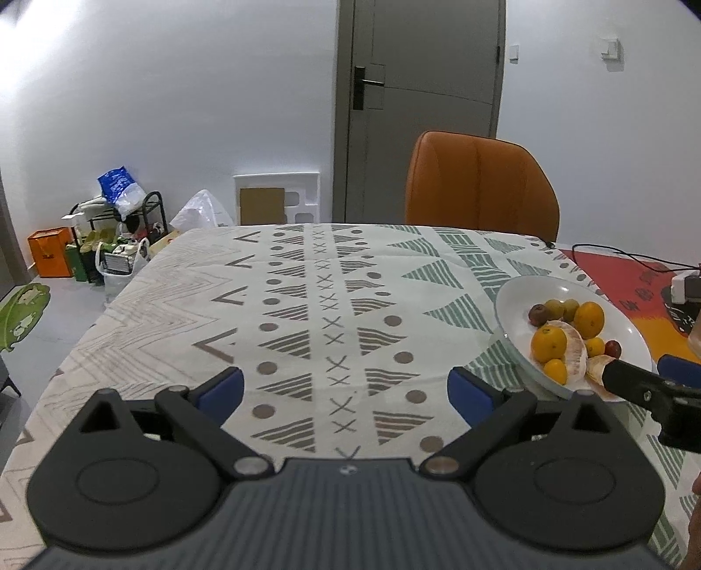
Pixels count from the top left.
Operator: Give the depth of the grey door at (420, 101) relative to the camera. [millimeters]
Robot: About 1467 mm.
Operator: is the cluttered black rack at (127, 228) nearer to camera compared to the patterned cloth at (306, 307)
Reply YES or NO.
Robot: NO
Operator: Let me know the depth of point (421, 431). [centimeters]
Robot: It's about 23.5 cm away.
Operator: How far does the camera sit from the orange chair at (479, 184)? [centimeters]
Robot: About 80.5 cm.
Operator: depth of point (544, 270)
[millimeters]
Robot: It's roughly 461 mm from the lens.
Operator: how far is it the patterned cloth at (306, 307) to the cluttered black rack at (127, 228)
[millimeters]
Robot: Straight line: 1772 mm.
